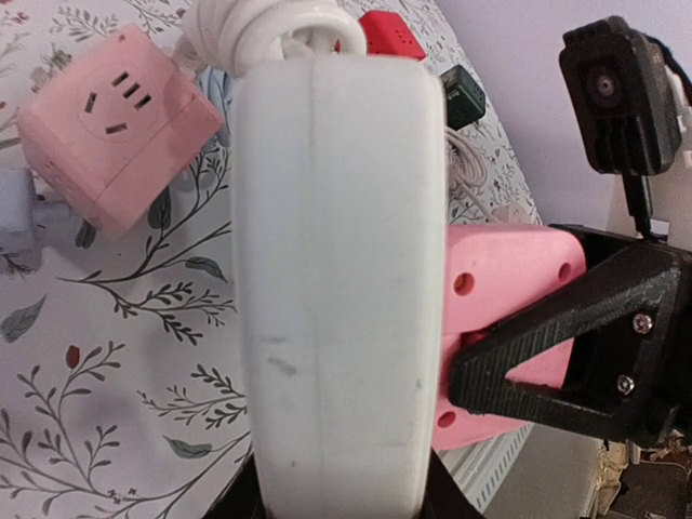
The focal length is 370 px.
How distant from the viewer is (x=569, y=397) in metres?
0.093

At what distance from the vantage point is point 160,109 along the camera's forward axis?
0.378ft

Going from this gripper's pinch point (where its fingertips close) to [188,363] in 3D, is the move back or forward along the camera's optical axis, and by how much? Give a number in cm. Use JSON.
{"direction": "forward", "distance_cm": 9.2}

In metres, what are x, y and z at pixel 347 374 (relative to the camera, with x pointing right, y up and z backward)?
(0.001, -0.017, -0.050)

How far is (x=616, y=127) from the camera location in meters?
0.096

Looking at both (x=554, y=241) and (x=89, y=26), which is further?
(x=89, y=26)

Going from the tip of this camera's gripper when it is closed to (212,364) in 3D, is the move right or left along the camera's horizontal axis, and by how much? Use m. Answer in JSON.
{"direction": "left", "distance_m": 0.074}

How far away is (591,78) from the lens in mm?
96

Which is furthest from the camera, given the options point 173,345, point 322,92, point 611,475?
point 611,475

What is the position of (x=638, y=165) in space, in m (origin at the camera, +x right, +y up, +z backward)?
(0.100, 0.030, -0.094)

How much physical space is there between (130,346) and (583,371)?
0.667 ft

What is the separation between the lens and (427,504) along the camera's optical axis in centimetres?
6.1

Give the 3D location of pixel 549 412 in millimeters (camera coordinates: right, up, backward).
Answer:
(60, -46, -89)

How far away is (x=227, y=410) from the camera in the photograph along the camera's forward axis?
19.1 cm

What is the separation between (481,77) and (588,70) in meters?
0.643

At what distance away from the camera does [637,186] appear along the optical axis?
10.2 centimetres

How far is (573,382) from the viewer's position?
0.104 metres

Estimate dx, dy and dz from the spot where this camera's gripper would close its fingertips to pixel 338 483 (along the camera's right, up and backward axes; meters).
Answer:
(-0.001, 0.014, 0.039)

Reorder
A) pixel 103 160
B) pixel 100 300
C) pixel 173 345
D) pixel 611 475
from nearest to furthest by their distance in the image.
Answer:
1. pixel 103 160
2. pixel 100 300
3. pixel 173 345
4. pixel 611 475

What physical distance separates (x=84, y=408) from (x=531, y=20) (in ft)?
2.637

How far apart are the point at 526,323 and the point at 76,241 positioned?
202mm

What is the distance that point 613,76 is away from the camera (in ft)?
0.290

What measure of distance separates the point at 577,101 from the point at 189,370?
0.722 ft

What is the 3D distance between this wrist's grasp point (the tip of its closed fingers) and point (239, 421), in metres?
0.125

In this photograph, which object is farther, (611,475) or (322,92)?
(611,475)

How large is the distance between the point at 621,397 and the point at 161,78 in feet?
0.638

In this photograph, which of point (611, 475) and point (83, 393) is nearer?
point (83, 393)
